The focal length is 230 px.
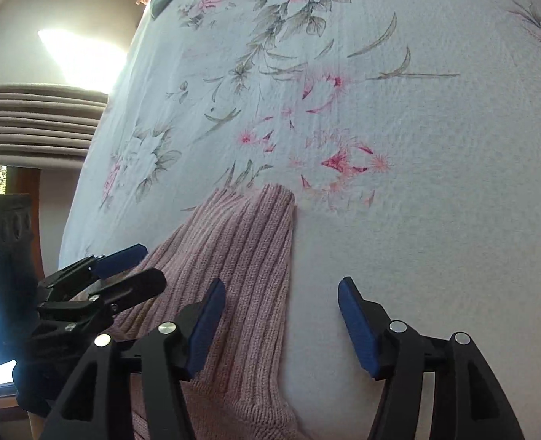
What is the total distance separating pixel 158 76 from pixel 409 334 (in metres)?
0.47

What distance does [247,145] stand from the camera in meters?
0.21

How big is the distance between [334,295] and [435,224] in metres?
0.08

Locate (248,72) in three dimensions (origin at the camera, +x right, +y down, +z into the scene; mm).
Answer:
(-28, -172, 234)

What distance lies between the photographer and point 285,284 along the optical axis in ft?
0.50

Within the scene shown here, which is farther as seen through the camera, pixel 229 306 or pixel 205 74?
pixel 205 74

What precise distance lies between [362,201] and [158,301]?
0.491 feet

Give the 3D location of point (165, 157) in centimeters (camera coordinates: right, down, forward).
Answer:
(-12.5, -7.3, 25.0)

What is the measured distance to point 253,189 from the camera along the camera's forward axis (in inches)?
7.58

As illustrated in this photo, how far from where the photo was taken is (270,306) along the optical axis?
0.15 metres

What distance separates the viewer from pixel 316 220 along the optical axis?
0.519 ft

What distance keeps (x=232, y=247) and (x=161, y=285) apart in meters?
0.05

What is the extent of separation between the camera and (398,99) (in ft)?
0.44

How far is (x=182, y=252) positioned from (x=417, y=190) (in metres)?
0.17

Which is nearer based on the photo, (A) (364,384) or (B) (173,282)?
(A) (364,384)

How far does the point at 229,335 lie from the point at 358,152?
0.15 metres

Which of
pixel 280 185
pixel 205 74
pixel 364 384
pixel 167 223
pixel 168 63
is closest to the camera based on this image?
pixel 364 384

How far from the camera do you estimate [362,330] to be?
0.08 meters

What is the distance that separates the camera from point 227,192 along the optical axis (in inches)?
7.89

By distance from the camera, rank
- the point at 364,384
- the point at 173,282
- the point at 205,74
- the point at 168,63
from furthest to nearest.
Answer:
the point at 168,63 → the point at 205,74 → the point at 173,282 → the point at 364,384

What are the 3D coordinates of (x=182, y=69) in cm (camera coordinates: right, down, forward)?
(-14.3, -23.8, 29.7)

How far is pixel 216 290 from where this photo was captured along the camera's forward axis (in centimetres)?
12.0

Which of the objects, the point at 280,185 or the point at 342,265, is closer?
the point at 342,265
